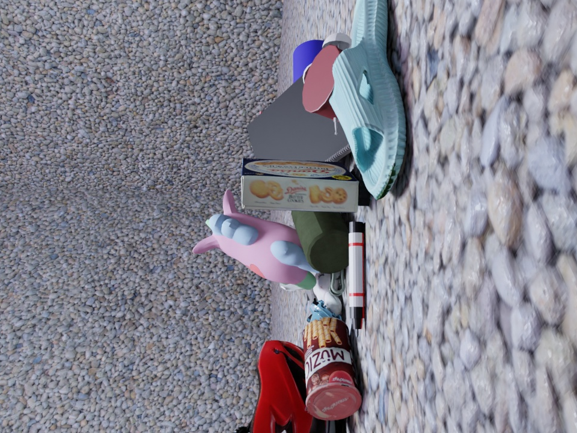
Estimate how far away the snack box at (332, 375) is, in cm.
74.4
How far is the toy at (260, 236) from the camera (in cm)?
88.7
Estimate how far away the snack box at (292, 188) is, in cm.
72.7
